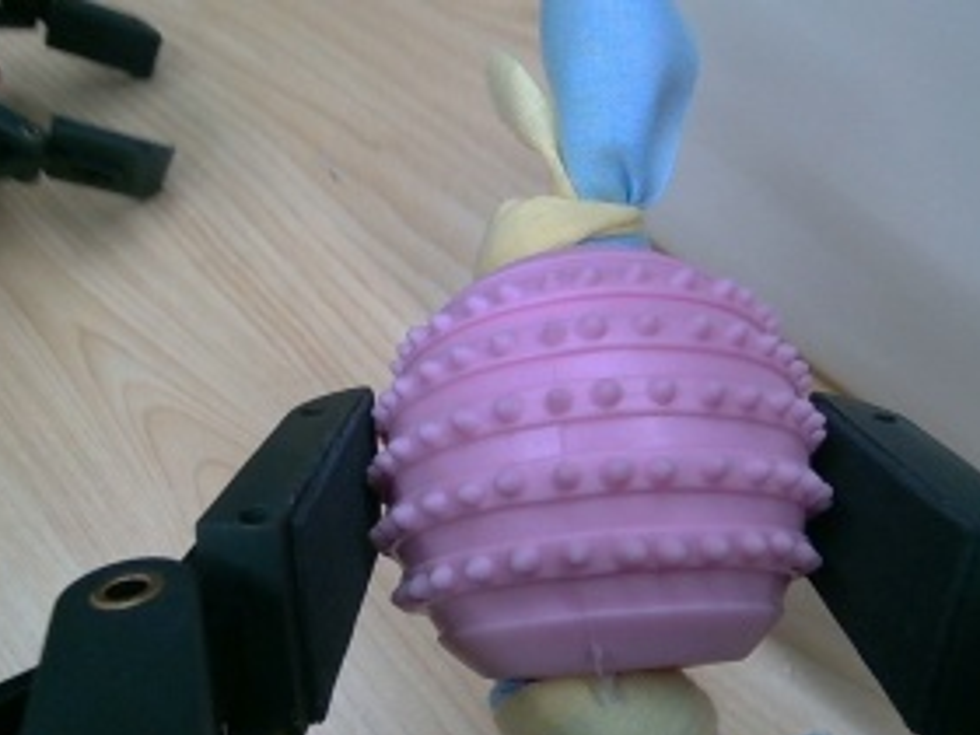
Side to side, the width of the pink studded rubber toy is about five centimetres.
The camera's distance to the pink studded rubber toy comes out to eight centimetres.
